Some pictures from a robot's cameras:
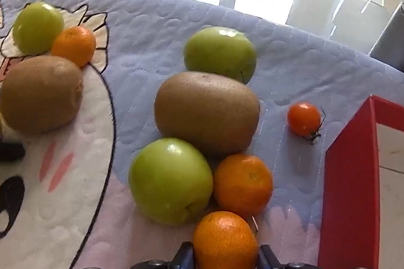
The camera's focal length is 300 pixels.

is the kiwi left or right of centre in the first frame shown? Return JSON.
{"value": "left"}
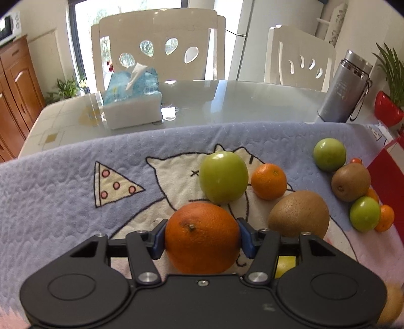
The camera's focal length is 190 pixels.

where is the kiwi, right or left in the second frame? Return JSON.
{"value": "right"}
